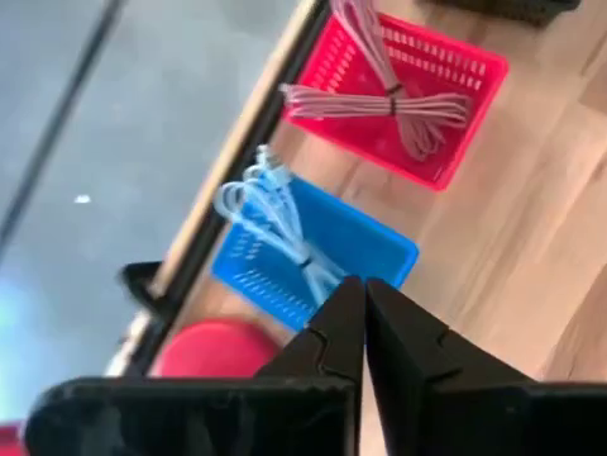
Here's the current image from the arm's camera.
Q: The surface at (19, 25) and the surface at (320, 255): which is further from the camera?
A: surface at (19, 25)
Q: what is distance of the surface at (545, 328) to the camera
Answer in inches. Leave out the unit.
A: 12.7
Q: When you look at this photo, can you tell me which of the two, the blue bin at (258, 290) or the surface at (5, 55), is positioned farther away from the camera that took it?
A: surface at (5, 55)
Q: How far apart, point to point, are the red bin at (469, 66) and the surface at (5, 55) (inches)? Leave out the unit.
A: 83.4
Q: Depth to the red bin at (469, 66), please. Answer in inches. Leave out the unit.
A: 12.6
